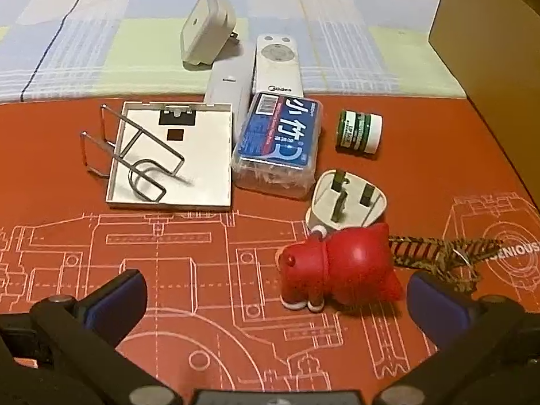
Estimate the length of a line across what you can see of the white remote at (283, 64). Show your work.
Actual span ≈ 4.1 cm
Edge pixels: (256, 63), (299, 66)
Apparent span = √((299 − 256)² + (66 − 63)²) = 43 px
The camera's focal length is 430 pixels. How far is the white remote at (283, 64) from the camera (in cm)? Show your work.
Distance from the camera = focal length × actual span ÷ apparent span = 430 × 4.1 ÷ 43 = 41.0 cm
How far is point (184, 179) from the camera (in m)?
0.300
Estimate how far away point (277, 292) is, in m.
0.257
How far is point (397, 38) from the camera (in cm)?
48.8
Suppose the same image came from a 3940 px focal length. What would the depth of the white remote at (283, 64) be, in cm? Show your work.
Distance from the camera = focal length × actual span ÷ apparent span = 3940 × 4.1 ÷ 43 = 375.7 cm
